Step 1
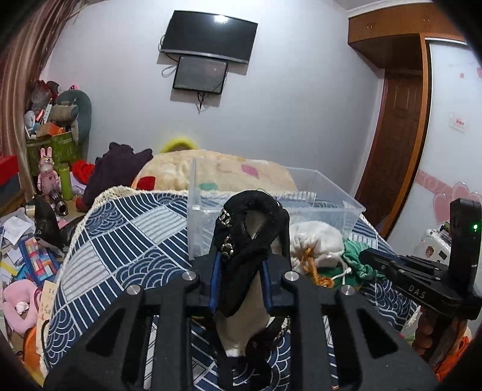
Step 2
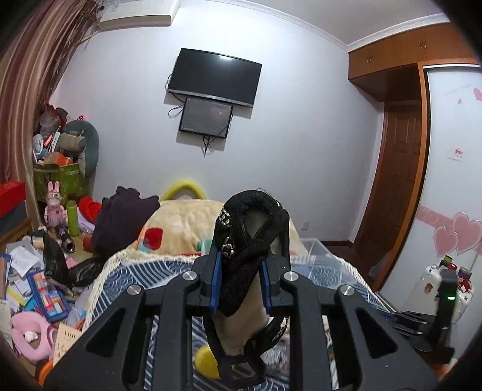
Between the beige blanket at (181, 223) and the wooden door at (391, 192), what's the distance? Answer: 213.2 cm.
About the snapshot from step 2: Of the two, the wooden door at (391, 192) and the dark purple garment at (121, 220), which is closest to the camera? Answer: The dark purple garment.
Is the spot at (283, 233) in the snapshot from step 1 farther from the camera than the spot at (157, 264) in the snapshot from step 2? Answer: Nope.
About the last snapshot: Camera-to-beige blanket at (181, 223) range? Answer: 70.7 cm.
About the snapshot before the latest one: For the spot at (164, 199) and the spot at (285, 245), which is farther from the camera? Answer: The spot at (164, 199).
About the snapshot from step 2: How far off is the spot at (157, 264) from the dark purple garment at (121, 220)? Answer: 41.5 cm.
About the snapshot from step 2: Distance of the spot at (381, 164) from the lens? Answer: 177.5 cm.
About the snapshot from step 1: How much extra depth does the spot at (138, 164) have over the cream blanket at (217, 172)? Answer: 34.2 cm.
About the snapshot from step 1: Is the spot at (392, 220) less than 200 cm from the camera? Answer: Yep.
